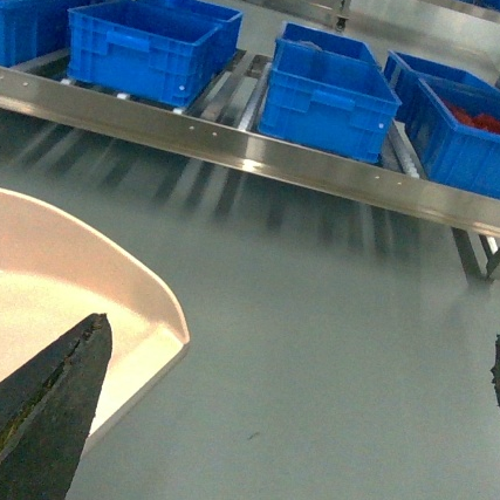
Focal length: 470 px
1. Compute the distance from the fingertips to the beige glossy plastic dustpan-shaped tray. Measure in centimeters. Number only.
23.5
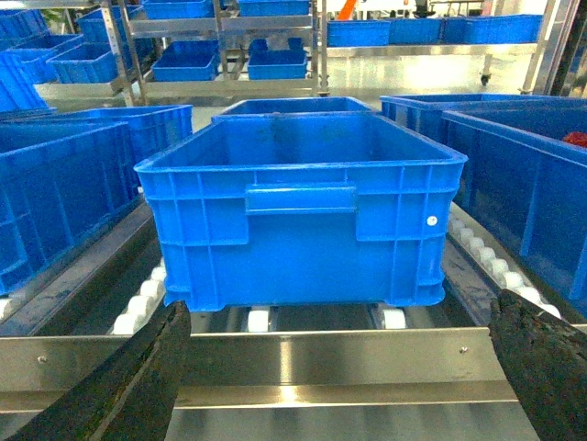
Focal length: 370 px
2. Compute the distance from the fingertips to the large blue crate seen at (276, 211). Measure in centimeters. Number only.
24.1
